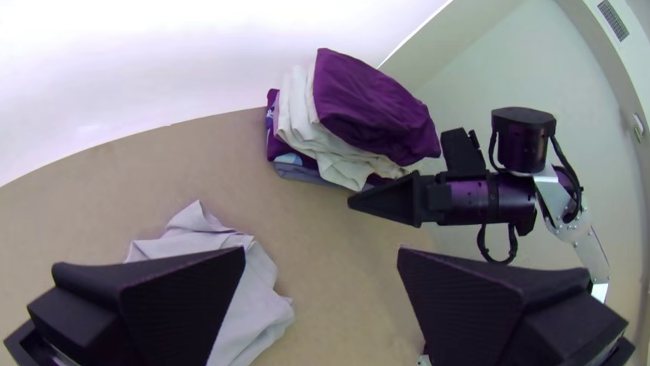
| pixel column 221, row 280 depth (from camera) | 8.2 cm |
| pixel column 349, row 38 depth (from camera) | 59.7 cm |
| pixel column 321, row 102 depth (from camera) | 38.1 cm |
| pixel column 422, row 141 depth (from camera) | 48.7 cm |
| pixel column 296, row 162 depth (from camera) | 47.7 cm |
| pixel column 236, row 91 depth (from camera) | 50.8 cm |
